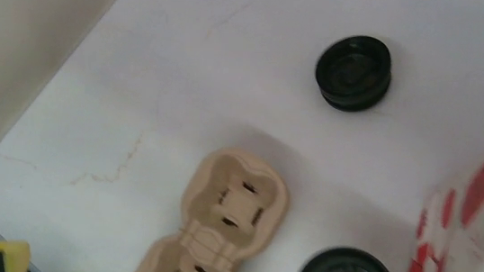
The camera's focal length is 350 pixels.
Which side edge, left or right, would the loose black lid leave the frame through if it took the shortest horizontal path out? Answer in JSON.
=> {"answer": "right"}
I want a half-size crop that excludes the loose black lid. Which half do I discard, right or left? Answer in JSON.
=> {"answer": "right"}
